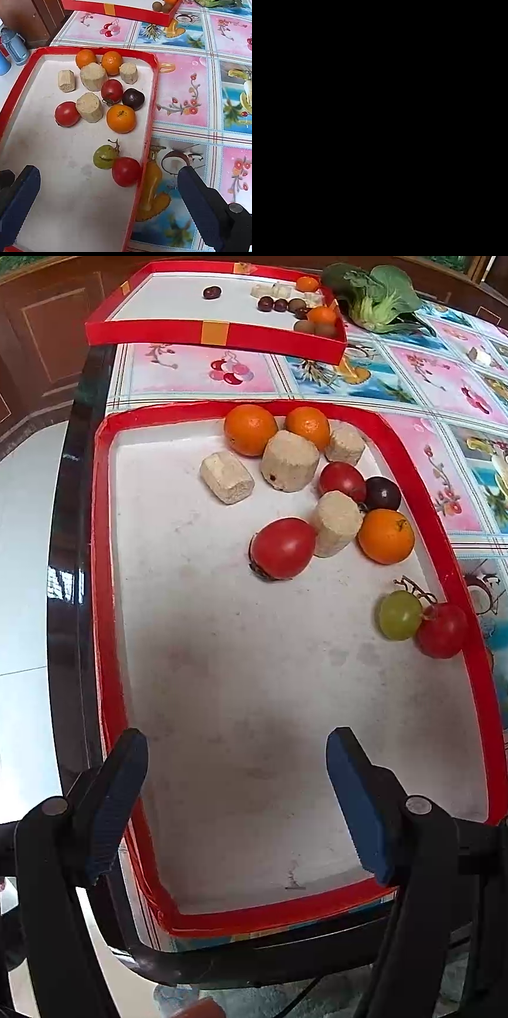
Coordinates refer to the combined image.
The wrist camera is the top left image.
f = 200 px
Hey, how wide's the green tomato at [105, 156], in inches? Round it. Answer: Something like 1 inch.
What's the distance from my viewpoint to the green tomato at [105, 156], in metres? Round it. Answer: Around 0.21 metres.
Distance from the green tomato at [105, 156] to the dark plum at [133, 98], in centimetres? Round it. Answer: Close to 8 centimetres.
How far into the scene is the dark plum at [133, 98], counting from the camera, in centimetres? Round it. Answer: Its depth is about 25 centimetres.
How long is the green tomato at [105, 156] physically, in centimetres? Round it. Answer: It's 4 centimetres long.
